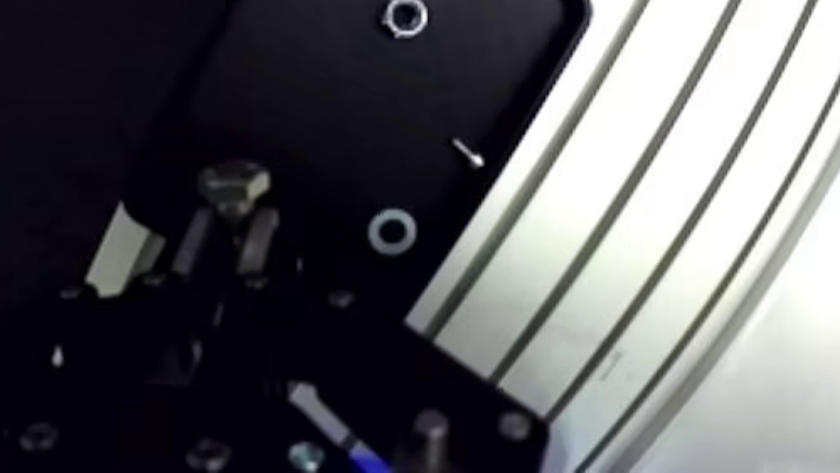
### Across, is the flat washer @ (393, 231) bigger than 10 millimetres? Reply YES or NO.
YES

